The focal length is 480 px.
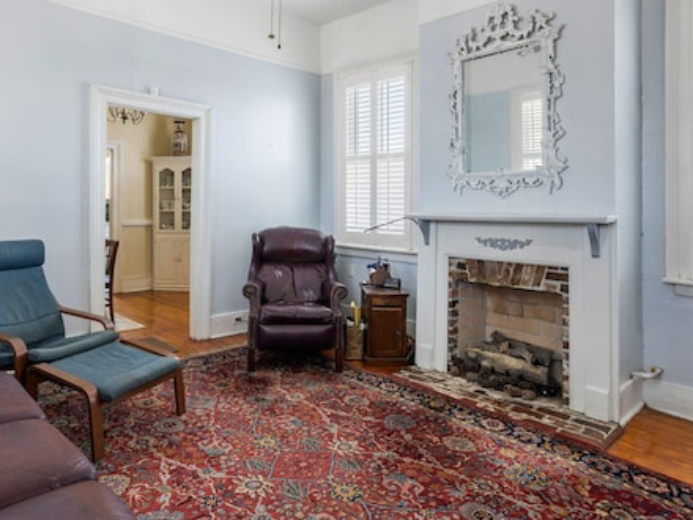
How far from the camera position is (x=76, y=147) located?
3565 mm

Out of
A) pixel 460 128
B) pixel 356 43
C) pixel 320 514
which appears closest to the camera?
pixel 320 514

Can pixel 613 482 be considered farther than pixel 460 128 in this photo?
No

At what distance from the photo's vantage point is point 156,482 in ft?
7.27

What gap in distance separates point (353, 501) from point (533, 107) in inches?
106

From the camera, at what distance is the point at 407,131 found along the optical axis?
14.9 ft

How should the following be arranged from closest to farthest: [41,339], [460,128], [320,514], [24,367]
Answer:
[320,514], [24,367], [41,339], [460,128]

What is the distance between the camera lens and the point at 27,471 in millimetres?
1414

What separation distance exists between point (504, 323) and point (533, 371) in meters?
0.45

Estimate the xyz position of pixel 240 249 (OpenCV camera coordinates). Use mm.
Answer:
(-1087, -108, 4797)

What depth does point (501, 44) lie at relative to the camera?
11.2ft

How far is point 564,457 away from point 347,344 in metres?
1.97

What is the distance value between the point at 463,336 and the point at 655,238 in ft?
4.79

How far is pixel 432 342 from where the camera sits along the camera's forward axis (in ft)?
13.0

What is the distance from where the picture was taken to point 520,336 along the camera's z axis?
3.81 metres

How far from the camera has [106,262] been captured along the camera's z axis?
4.19 metres

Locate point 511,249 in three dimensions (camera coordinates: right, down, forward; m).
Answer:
(1.14, -0.08, 3.47)

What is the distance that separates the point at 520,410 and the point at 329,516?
5.42 feet

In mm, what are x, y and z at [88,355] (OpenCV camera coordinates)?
(-1550, 571, 2799)

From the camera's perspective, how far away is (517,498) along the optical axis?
227cm

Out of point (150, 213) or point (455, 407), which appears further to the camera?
point (150, 213)

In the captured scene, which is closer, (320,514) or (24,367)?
(320,514)

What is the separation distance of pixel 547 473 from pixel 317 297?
2337mm
